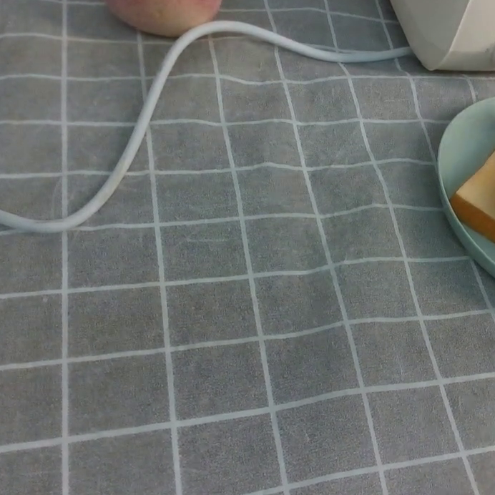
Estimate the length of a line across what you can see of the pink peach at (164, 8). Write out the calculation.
Actual size ≈ 6.9 cm
Opposite edges: (109, 8), (219, 8)
Size in the image = 219 − 109 = 110 px
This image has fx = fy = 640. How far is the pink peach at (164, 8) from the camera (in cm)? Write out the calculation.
Depth = focal length × actual size / size in the image = 640 × 6.9 / 110 = 40.1 cm
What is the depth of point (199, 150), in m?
0.388
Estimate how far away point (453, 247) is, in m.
0.392
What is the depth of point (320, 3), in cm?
48.8
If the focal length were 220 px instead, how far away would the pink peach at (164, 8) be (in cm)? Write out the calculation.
Depth = focal length × actual size / size in the image = 220 × 6.9 / 110 = 13.8 cm
